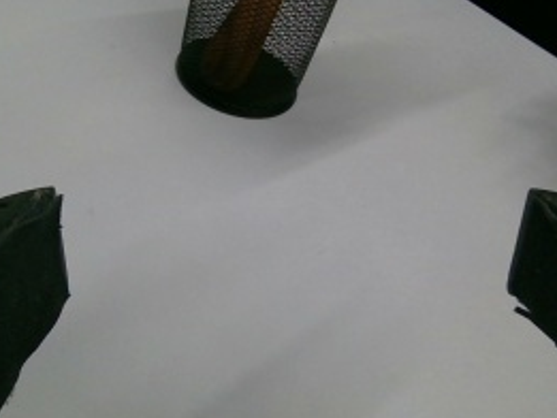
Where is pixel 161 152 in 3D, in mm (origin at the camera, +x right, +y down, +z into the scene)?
(-63, -30, 245)

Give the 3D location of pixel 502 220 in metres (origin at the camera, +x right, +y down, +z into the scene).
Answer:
(0.144, 0.007, 0.304)

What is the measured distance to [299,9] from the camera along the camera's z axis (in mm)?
242

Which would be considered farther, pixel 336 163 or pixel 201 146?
pixel 336 163

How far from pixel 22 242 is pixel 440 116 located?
1.149 ft

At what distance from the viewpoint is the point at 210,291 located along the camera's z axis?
200 mm

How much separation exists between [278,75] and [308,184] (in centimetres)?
6.7

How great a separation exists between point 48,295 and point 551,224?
8.8cm

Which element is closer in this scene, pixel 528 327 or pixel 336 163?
pixel 528 327

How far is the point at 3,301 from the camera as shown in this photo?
67 millimetres

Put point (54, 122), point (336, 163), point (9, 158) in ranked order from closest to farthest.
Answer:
1. point (9, 158)
2. point (54, 122)
3. point (336, 163)

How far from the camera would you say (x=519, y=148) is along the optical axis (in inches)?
14.85

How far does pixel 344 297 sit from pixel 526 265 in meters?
0.138

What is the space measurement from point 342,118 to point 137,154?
0.149 meters

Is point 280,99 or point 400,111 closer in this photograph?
point 280,99

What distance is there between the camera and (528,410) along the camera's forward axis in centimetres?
21.4

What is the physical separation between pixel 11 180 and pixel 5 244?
158 mm

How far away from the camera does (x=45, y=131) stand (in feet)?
0.748

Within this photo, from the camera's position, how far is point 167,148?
0.817 feet

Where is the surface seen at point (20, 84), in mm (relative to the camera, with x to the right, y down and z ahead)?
(-140, -68, 244)

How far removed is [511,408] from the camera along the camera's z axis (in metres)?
0.211

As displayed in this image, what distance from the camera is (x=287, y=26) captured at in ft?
0.810

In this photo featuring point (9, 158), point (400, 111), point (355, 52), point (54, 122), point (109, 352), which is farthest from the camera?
point (355, 52)
